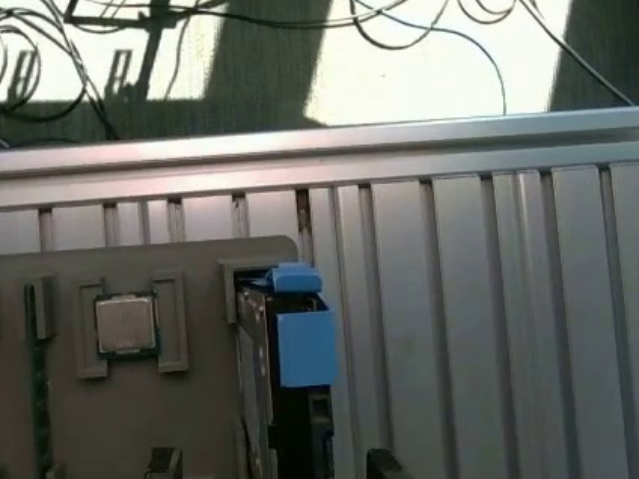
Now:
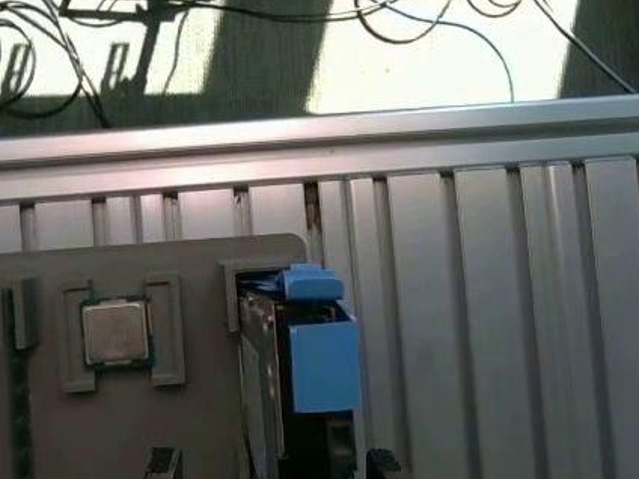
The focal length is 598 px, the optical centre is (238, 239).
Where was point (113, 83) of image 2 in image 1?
[117, 88]
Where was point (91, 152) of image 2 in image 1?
[103, 162]
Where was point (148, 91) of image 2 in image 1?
[150, 96]
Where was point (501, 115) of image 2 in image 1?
[475, 128]
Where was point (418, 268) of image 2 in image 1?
[399, 267]
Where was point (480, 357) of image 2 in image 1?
[455, 348]
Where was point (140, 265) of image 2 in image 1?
[148, 264]
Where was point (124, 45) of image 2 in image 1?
[127, 52]
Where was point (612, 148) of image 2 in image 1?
[577, 158]
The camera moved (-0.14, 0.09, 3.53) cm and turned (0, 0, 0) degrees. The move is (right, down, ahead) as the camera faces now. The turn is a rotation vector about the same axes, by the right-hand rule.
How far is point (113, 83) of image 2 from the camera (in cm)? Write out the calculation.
Same point in image 1: (117, 88)
Lens distortion: small
Corrected for the turn = (117, 88) rotated by (0, 0, 0) degrees = (117, 88)
Disparity in y = 88 − 83 = 5 px, too small to triangulate
Estimated depth ≈ 118.4 cm
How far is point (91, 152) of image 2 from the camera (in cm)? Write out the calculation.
Same point in image 1: (103, 162)
Lens distortion: small
Corrected for the turn = (103, 162) rotated by (0, 0, 0) degrees = (103, 162)
Disparity in x = 103 − 91 = 12 px
Pixels from centre = 103 − 238 = -135 px
Depth = (focal length × move right − pixels from centre × move ahead) ÷ disparity = (598 × (-0.14) − (-135) × 3.53) ÷ 12 = (-83.72 − (-476.55)) ÷ 12 = 392.83 ÷ 12 = 32.7 cm
